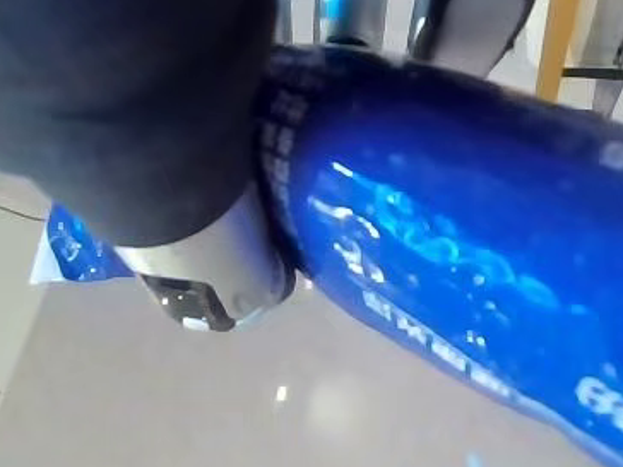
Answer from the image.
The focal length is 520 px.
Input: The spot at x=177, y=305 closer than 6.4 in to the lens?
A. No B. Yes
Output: B.
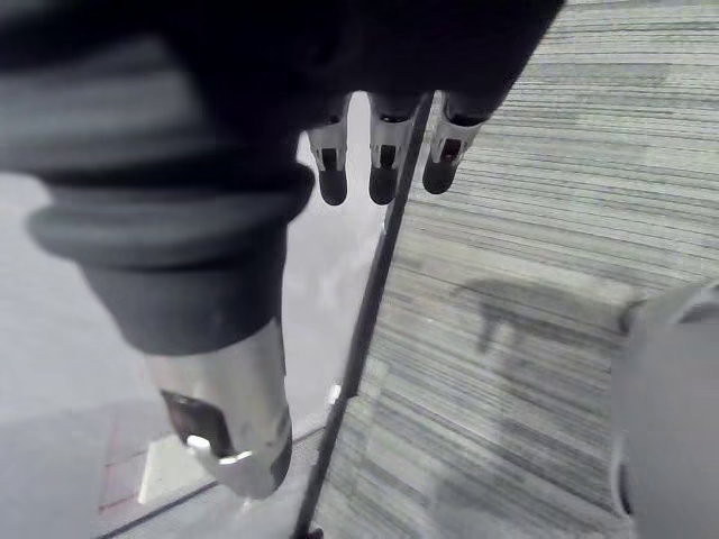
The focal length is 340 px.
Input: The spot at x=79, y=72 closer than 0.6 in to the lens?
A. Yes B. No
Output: B.
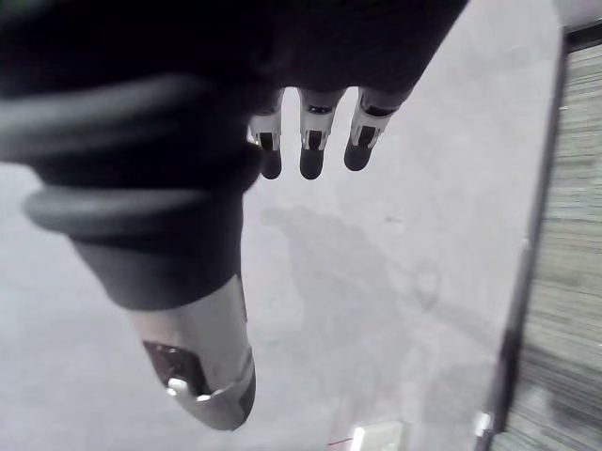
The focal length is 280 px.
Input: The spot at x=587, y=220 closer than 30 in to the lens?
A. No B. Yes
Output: B.
